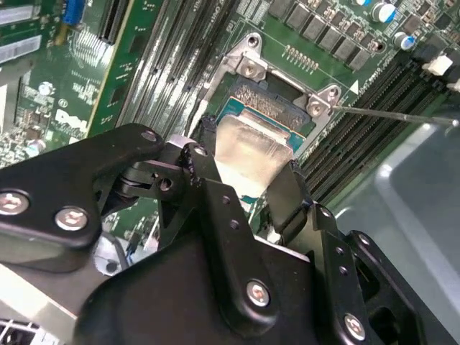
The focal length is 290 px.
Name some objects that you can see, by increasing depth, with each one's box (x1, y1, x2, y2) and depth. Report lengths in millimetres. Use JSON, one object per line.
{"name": "blue-white capacitor", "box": [372, 3, 397, 23], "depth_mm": 136}
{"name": "black RAM slot", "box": [98, 0, 128, 45], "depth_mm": 138}
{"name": "blue-white capacitor", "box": [394, 32, 416, 51], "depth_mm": 144}
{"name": "green motherboard", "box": [0, 0, 460, 246], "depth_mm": 163}
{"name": "blue-white capacitor", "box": [24, 139, 46, 157], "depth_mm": 190}

